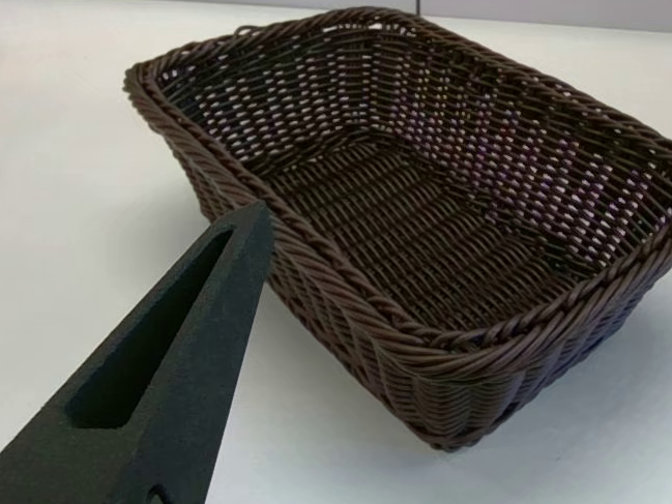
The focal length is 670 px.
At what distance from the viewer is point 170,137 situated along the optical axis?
0.324 m

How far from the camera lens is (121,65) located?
0.613m

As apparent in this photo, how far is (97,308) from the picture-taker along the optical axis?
37.5cm

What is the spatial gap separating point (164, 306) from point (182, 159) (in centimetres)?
24.3

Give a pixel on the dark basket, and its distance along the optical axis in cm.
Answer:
(422, 213), 40.2 cm

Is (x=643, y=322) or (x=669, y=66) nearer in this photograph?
(x=643, y=322)

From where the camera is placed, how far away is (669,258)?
0.806 feet

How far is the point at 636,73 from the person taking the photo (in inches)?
21.77

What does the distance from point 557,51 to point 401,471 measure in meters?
0.459

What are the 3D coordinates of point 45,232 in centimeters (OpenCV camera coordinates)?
(-16.7, -1.2, 43.2)

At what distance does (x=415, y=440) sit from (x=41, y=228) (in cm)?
27.0

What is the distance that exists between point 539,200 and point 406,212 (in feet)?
0.268

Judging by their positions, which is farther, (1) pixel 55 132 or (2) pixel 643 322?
(1) pixel 55 132

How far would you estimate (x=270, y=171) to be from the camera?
0.446m

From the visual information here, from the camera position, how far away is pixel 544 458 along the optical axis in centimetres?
27.3

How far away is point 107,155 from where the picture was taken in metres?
0.496

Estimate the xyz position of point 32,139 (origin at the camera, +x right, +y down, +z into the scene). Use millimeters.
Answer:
(-209, -80, 521)

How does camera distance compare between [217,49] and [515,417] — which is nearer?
[515,417]
